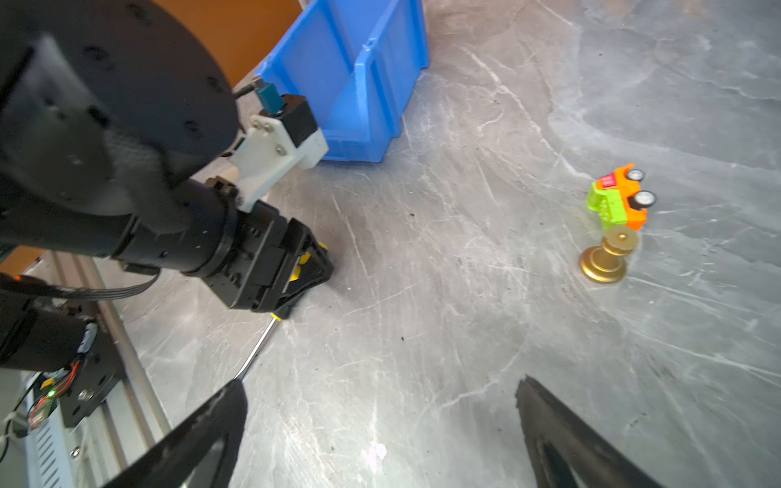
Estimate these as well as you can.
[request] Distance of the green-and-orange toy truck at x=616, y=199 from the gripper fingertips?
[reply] Around 23.4 cm.
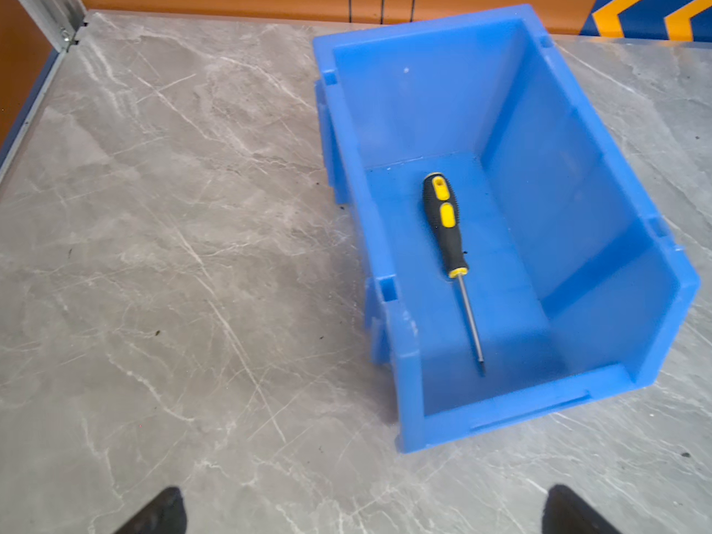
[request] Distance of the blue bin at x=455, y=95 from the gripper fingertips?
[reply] Around 28.1 cm.
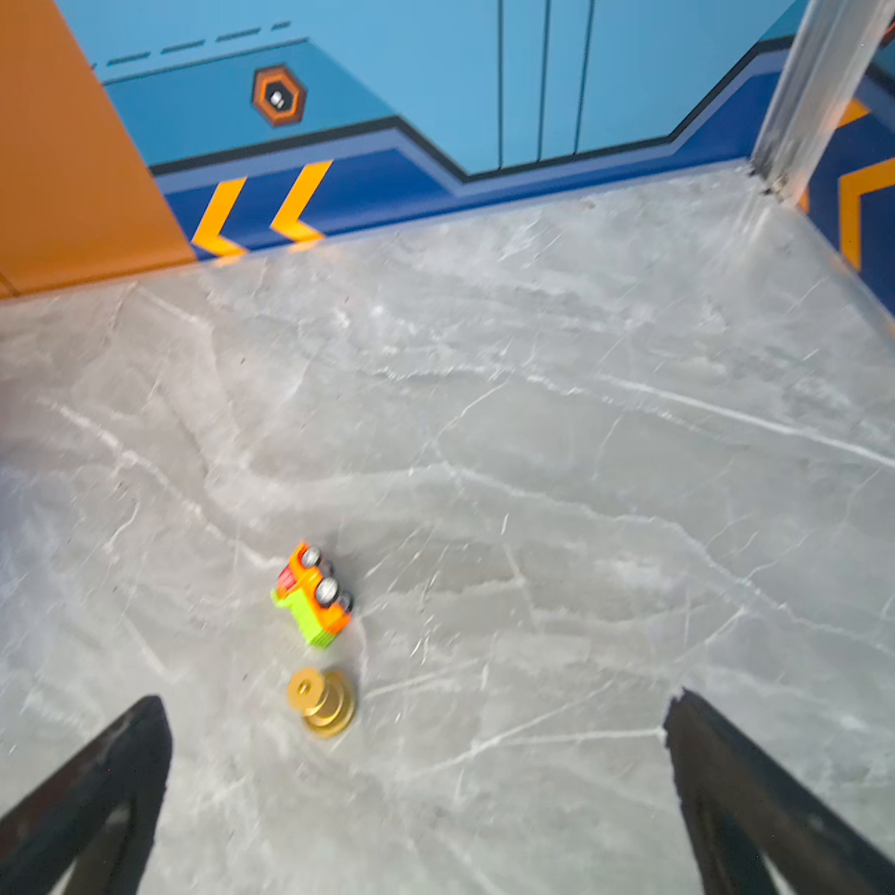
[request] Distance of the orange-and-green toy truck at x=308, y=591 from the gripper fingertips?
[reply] Around 19.6 cm.
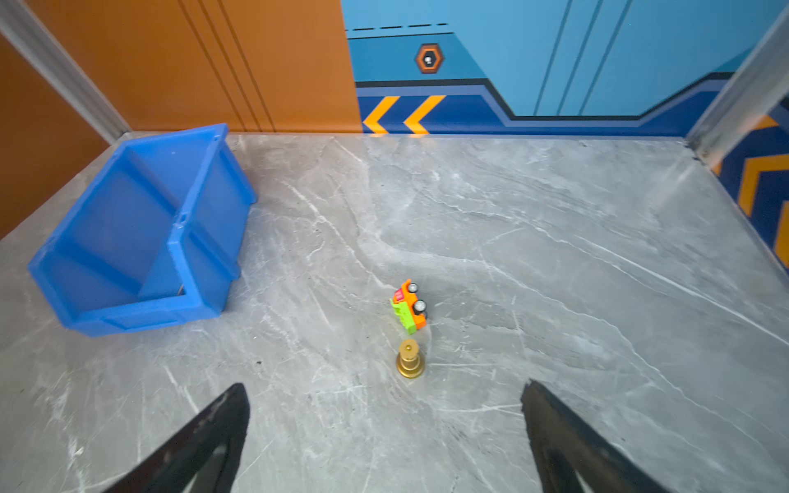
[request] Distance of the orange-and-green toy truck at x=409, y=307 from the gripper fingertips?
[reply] Around 20.8 cm.
